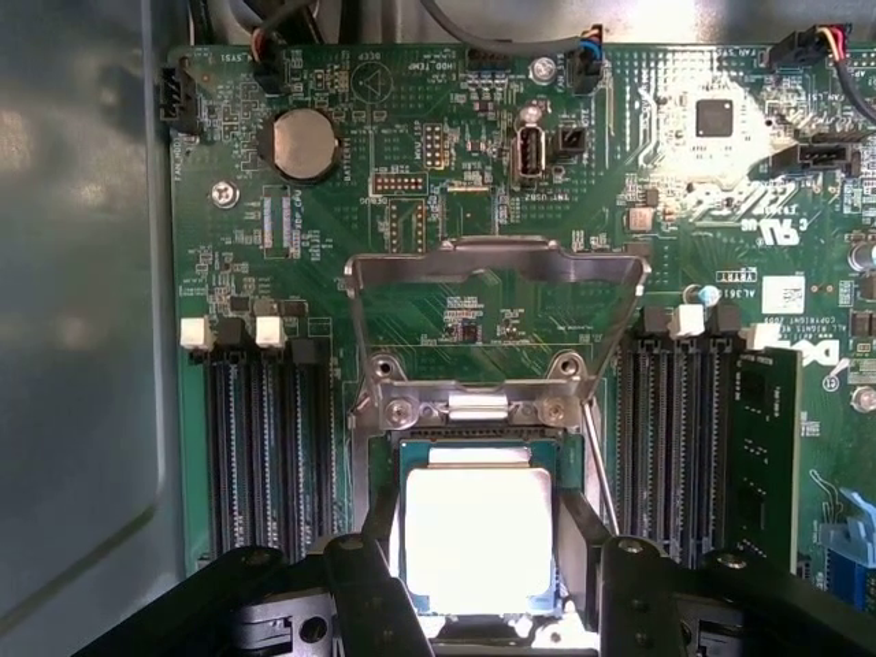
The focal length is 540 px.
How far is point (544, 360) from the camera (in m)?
0.165
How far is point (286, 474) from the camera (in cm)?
16.4
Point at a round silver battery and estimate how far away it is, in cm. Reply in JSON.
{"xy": [304, 143], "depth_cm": 15.5}
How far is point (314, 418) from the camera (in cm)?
16.2
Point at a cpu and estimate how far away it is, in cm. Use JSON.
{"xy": [479, 527], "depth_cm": 15.6}
